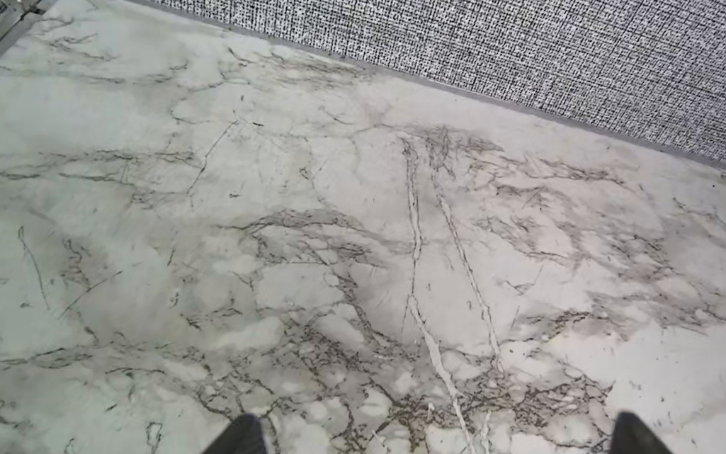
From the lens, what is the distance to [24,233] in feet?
1.12

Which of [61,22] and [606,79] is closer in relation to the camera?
[61,22]

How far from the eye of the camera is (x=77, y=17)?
0.45 meters

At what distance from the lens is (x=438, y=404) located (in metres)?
0.33

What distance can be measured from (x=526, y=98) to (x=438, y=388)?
0.35 meters

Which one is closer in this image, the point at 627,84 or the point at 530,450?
the point at 530,450

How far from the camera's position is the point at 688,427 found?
13.61 inches

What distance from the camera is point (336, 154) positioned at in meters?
0.42

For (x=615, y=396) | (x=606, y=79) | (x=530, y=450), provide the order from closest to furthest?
(x=530, y=450)
(x=615, y=396)
(x=606, y=79)

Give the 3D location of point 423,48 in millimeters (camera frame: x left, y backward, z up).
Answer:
(-70, -510, 187)

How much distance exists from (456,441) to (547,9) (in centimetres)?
39.2

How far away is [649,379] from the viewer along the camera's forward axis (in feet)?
1.18

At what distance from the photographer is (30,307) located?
31.8cm

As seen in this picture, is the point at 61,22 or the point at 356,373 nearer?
the point at 356,373

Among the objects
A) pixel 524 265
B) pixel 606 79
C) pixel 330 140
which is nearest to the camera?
pixel 524 265

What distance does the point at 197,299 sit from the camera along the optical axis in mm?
336

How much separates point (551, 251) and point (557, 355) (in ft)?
0.29

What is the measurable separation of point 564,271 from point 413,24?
11.19 inches

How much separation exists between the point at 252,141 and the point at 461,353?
23.3 centimetres

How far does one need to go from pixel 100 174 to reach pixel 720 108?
0.65 meters

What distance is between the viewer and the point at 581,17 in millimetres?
458

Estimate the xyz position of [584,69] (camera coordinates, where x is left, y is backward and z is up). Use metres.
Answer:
(-0.257, -0.503, 0.169)

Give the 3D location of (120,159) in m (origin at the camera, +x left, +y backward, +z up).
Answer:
(0.178, -0.382, 0.050)
